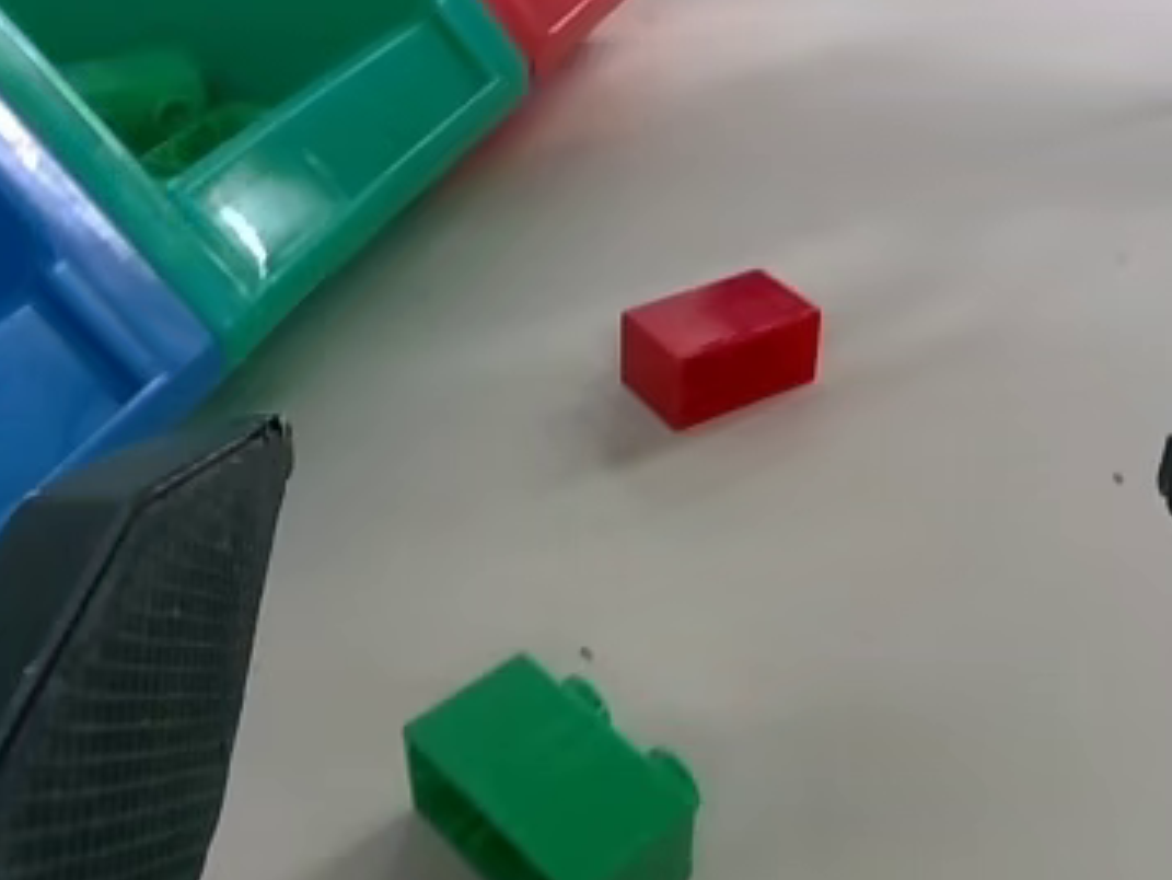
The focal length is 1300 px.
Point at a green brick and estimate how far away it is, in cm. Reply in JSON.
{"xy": [569, 819], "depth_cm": 14.4}
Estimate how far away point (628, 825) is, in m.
0.144
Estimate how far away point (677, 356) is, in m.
0.223
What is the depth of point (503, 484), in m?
0.216
